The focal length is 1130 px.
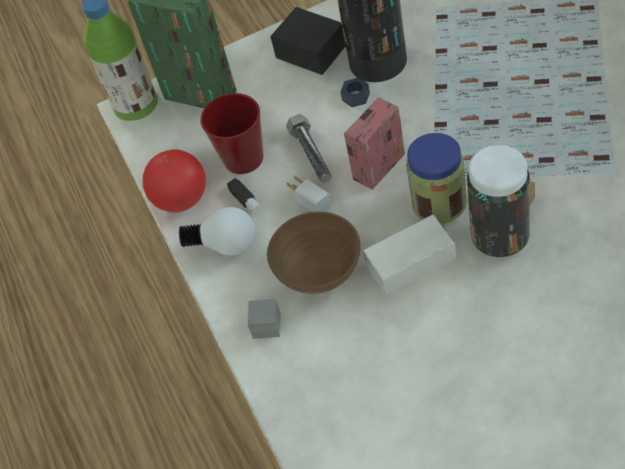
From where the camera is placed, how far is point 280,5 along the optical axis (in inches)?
105.39

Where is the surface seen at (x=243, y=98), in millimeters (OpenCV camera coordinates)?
(-84, -165, 1368)

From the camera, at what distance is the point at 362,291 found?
1269 millimetres

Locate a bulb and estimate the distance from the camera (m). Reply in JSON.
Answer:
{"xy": [221, 232], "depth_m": 1.286}

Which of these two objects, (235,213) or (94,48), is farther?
(94,48)

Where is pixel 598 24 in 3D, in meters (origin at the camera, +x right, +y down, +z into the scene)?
(0.368, -0.269, 1.454)

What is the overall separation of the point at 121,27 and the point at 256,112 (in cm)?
19.8

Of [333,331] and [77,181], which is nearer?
[333,331]

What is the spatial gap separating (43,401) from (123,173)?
21.73 inches

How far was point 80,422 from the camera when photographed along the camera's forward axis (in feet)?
6.866

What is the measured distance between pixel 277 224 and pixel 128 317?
37.18 inches

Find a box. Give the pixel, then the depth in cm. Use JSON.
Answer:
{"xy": [375, 143], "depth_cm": 130.4}

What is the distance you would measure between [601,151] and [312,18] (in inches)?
16.36

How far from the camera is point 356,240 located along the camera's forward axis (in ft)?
4.160

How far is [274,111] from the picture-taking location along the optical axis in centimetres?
145.2

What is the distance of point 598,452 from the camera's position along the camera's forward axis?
111.6 centimetres

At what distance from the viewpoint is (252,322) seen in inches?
48.47

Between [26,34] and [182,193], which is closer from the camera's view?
[182,193]

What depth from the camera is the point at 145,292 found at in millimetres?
2244
